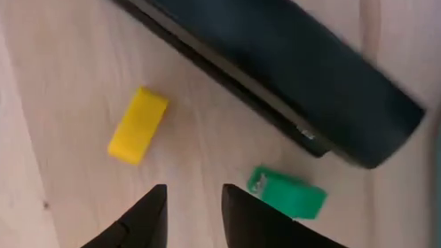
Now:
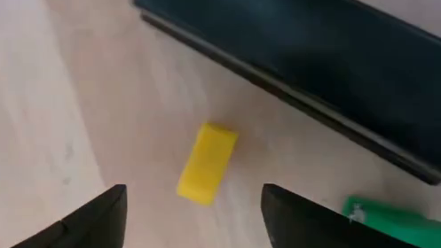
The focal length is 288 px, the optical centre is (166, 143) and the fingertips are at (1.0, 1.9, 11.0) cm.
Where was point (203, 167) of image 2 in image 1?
[135, 130]
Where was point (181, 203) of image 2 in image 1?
[109, 162]
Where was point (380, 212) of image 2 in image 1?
[279, 179]
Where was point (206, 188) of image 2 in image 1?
[136, 149]
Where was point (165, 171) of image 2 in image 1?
[96, 131]
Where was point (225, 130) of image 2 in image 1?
[158, 96]
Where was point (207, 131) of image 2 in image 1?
[140, 95]
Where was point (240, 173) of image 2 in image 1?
[168, 136]
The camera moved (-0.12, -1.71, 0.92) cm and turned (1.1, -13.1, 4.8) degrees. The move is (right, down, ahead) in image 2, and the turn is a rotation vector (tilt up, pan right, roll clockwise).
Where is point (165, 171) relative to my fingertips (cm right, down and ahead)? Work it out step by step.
In image 1: (96, 131)
Lens distortion: small
Without the rotation = (96, 131) rotated by (-1.1, 13.1, -4.8) degrees = (163, 140)
Disparity in y = 140 - 171 = -31 px
Pixels from centre = 140 - 143 = -3 px
Depth = (focal length × move down - pixels from centre × move ahead) / disparity = (288 × (-1.71) - (-3) × 0.92) / (-31) = (-492.48 - (-2.76)) / (-31) = -489.72 / (-31) = 15.8 cm
Right of the camera = (x - centre x) × depth / focal length = (165 - 166) × 15.8 / 288 = -0.1 cm
Down from the camera = (y - centre y) × depth / focal length = (171 - 143) × 15.8 / 288 = 1.5 cm
Offset = (right, down, depth) - fingertips = (-0.1, 1.5, 15.8) - (1.0, 1.9, 11.0) = (-1.1, -0.4, 4.8) cm
Between the fingers? no
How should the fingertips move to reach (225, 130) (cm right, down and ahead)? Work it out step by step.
In image 1: (158, 96)
Lens distortion: small
Without the rotation = (158, 96) rotated by (-1.1, 13.1, -4.8) degrees = (221, 99)
Disparity in y = 99 - 130 = -31 px
Pixels from centre = 99 - 143 = -44 px
Depth = (focal length × move down - pixels from centre × move ahead) / disparity = (288 × (-1.71) - (-44) × 0.92) / (-31) = (-492.48 - (-40.48)) / (-31) = -452 / (-31) = 14.6 cm
Right of the camera = (x - centre x) × depth / focal length = (225 - 166) × 14.6 / 288 = 3.0 cm
Down from the camera = (y - centre y) × depth / focal length = (130 - 143) × 14.6 / 288 = -0.7 cm
Offset = (right, down, depth) - fingertips = (3.0, -0.7, 14.6) - (1.0, 1.9, 11.0) = (2.0, -2.6, 3.6) cm
Between the fingers? no
